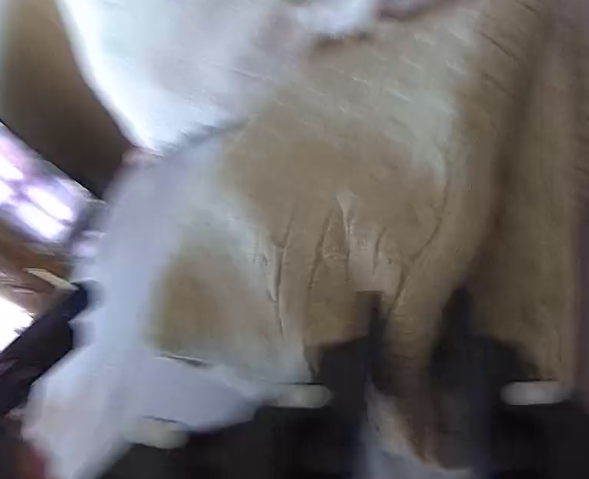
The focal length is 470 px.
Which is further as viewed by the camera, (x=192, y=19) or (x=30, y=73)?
(x=30, y=73)

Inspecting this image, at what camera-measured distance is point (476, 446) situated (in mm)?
69

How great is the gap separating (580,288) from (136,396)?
0.29 metres

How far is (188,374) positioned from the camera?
0.27m

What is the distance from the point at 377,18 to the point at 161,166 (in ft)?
1.31

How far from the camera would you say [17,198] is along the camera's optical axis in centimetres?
85.2

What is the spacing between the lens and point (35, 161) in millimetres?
858

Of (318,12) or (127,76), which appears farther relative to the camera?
(127,76)

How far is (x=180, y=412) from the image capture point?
0.25 metres

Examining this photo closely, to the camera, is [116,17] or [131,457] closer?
[131,457]

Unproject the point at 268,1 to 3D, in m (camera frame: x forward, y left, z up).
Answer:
(0.326, 0.027, 0.176)

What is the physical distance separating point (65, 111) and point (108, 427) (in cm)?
79.6

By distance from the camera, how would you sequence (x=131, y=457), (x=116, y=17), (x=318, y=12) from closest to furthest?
1. (x=131, y=457)
2. (x=318, y=12)
3. (x=116, y=17)

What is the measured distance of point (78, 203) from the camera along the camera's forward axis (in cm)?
92.7

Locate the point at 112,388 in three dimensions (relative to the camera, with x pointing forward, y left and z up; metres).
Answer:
(0.347, 0.151, -0.118)

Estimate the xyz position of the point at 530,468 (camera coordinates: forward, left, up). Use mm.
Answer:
(63, -35, -38)

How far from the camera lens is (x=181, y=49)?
1.326 ft

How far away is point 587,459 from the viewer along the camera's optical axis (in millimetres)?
54

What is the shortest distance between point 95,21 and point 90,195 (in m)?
0.55

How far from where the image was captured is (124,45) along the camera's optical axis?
0.45m

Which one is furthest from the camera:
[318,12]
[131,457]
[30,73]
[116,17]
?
[30,73]

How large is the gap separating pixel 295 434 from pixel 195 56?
392mm

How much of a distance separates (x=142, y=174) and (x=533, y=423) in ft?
2.18
